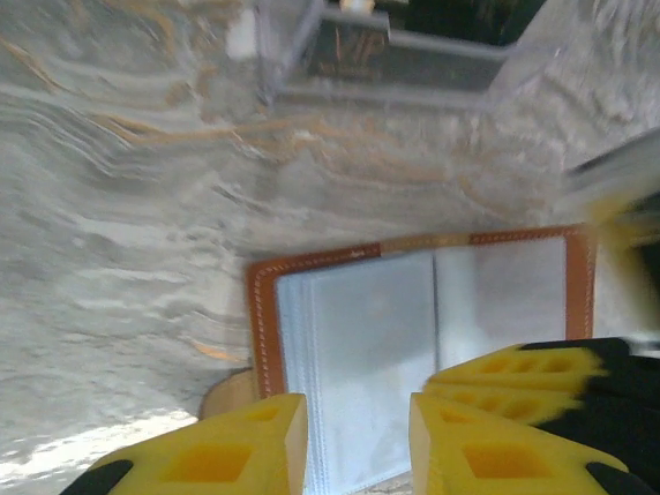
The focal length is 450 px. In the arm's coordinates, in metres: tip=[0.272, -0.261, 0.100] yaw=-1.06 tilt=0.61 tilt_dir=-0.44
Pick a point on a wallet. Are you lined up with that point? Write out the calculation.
Wallet: at (354, 324)
Spot straight below the gripper: (241, 321)
Offset right in the picture ≈ 0.040 m
Offset up in the picture ≈ -0.003 m
Picture right, in the arm's axes = (cos(yaw), sin(yaw)) = (cos(-1.06), sin(-1.06)) = (0.489, -0.872)
Picture up, in the arm's axes = (-sin(yaw), cos(yaw)) = (0.872, 0.489)
Move = offset right × picture right + offset up × picture up = 0.040 × (0.489, -0.872) + (-0.003) × (0.872, 0.489) = (0.017, -0.036) m
Goal = tip + move = (0.272, -0.261) + (0.017, -0.036) = (0.289, -0.297) m
Length of the move = √(0.017² + (-0.036)²) = 0.040 m
Lined up (within 0.02 m)? 0.040 ≥ 0.02, so no
